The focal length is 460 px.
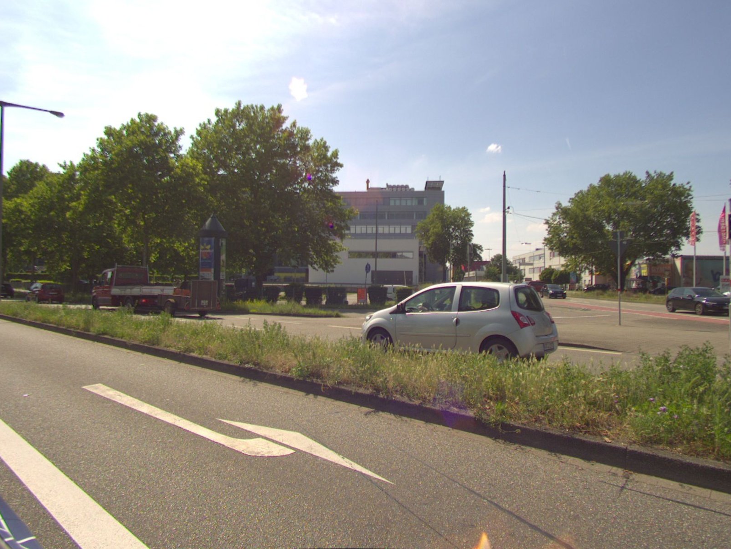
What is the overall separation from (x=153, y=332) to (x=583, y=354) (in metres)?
8.25

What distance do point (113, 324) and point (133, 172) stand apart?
20.0 m

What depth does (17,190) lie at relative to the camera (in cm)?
4889

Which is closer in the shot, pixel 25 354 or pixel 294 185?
pixel 25 354

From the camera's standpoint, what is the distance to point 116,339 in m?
9.99

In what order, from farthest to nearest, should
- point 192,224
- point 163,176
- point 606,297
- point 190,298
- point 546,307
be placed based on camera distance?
1. point 606,297
2. point 192,224
3. point 163,176
4. point 190,298
5. point 546,307

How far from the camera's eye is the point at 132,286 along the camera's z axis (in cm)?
2359

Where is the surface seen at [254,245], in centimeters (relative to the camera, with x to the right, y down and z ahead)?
(-766, -194, 3114)

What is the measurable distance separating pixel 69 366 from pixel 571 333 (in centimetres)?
815

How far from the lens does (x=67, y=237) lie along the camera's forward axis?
4262cm

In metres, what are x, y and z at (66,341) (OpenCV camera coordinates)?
(-7.27, 1.58, 10.86)

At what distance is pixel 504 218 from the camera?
3683cm

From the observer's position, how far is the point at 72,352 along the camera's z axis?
30.2 ft

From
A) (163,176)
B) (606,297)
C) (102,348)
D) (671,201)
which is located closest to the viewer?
(102,348)

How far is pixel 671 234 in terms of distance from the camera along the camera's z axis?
78426 mm

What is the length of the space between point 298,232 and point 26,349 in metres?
29.1

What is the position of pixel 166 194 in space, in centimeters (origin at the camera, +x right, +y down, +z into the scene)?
(-1293, -507, 2917)

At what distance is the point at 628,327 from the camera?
57.9 ft

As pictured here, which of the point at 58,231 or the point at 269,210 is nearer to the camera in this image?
the point at 269,210

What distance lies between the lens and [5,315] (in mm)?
16765

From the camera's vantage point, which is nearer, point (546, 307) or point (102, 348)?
point (546, 307)

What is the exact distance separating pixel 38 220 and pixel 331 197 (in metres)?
24.7

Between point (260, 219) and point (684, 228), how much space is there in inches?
2962
